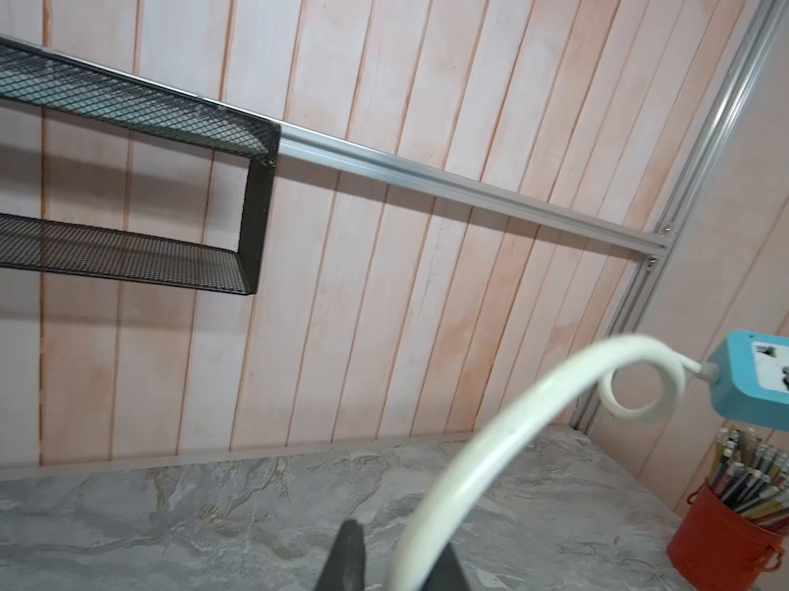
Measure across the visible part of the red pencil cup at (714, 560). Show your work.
Actual span: about 10.9 cm
Endpoints: (697, 588), (743, 518)
Apparent span = sqrt((743 - 697)^2 + (588 - 518)^2) = 84 px
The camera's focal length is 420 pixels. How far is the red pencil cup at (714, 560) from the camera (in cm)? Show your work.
Distance from the camera = focal length * actual span / apparent span = 420 * 10.9 / 84 = 54.5 cm
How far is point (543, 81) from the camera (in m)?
0.57
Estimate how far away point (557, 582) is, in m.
0.48
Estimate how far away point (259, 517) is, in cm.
45.5
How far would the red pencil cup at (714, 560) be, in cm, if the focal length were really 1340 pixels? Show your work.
Distance from the camera = focal length * actual span / apparent span = 1340 * 10.9 / 84 = 173.9 cm
